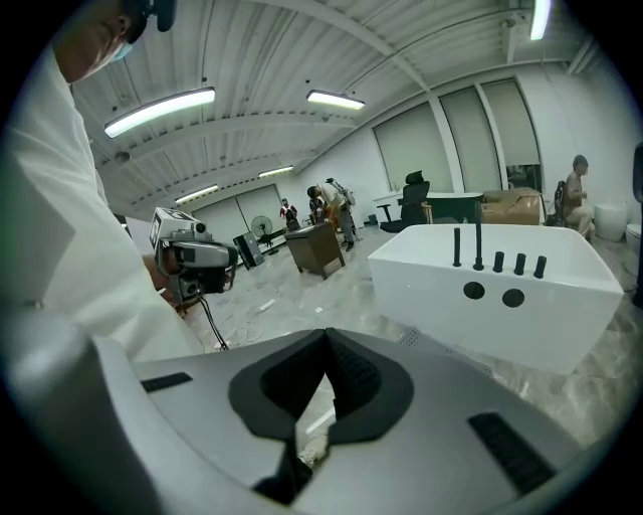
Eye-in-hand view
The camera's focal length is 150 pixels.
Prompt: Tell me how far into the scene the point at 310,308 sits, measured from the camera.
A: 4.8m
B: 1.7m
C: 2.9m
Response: B

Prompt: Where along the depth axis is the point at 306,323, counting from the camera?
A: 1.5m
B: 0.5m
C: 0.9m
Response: A

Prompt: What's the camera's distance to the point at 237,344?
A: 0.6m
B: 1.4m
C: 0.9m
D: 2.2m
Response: B

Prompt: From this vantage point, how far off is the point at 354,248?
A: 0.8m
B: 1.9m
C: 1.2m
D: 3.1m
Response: D

